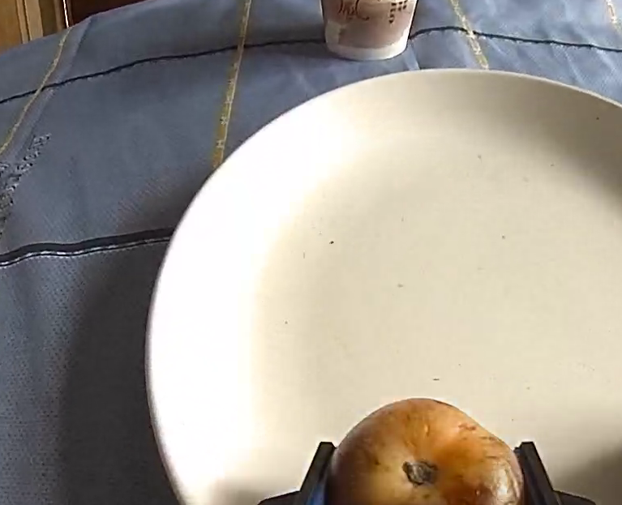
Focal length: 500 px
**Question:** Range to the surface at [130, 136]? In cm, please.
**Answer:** 26.6

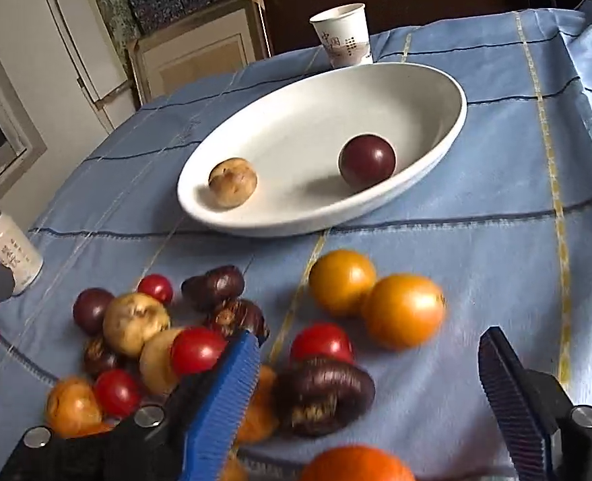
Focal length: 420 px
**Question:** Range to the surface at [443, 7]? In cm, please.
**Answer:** 107.7

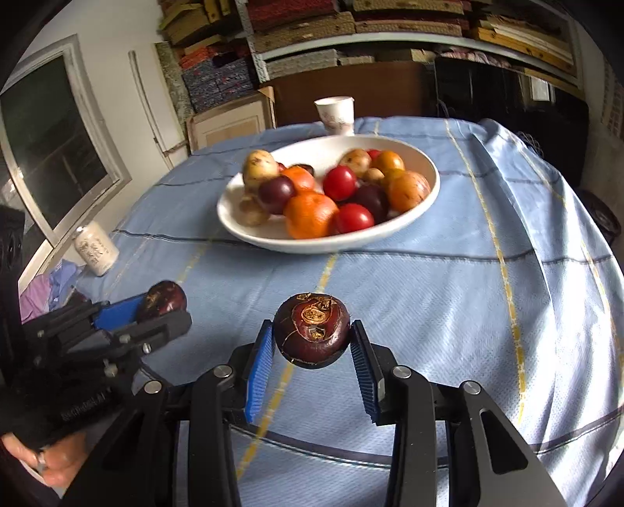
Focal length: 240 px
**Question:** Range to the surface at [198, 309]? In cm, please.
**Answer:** 20.5

